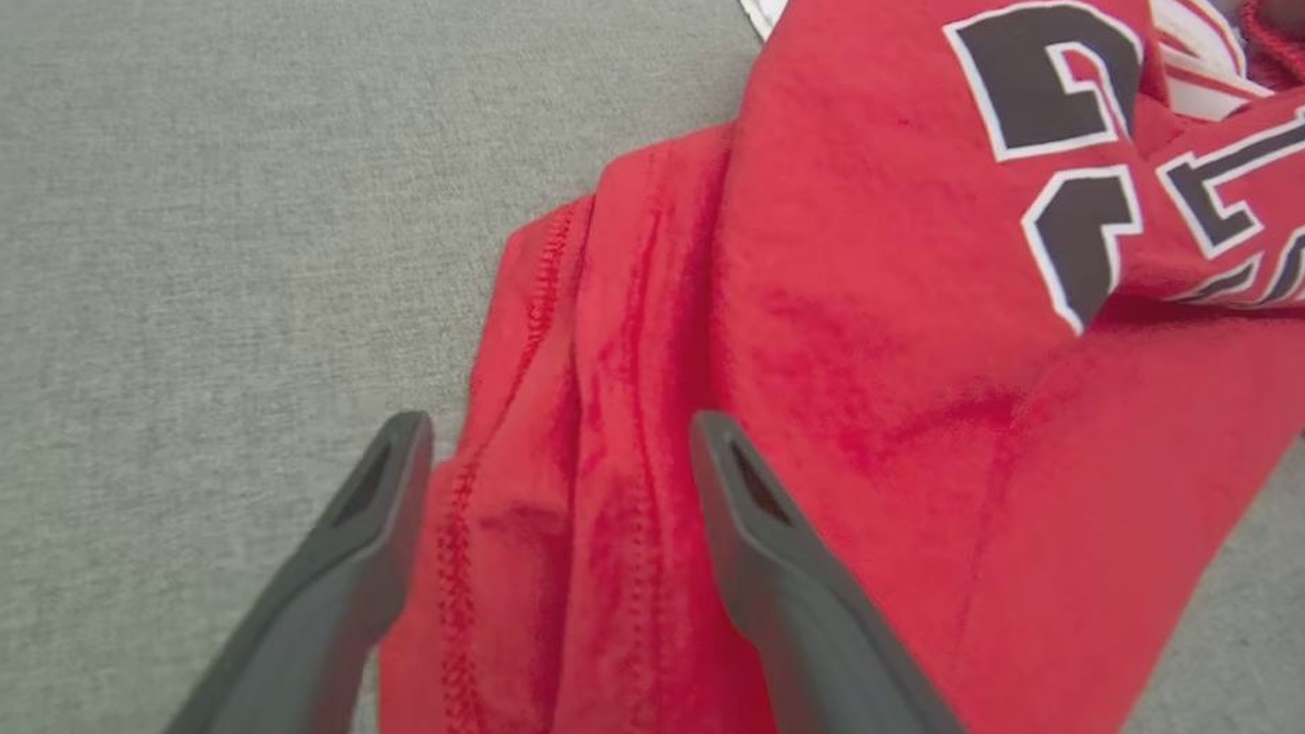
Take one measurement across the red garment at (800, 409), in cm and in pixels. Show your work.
Actual size ≈ 16.6 cm
Endpoints: (538, 222), (1154, 662)
Apparent size = √((1154 - 538)² + (662 - 222)²) = 757 px
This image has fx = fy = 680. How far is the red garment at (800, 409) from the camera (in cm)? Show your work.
Distance from the camera = focal length · actual size / apparent size = 680 · 16.6 / 757 = 14.9 cm
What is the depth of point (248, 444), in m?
0.131
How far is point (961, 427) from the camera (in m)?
0.143
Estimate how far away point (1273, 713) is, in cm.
13.7
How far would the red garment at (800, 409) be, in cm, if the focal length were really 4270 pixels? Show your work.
Distance from the camera = focal length · actual size / apparent size = 4270 · 16.6 / 757 = 93.6 cm
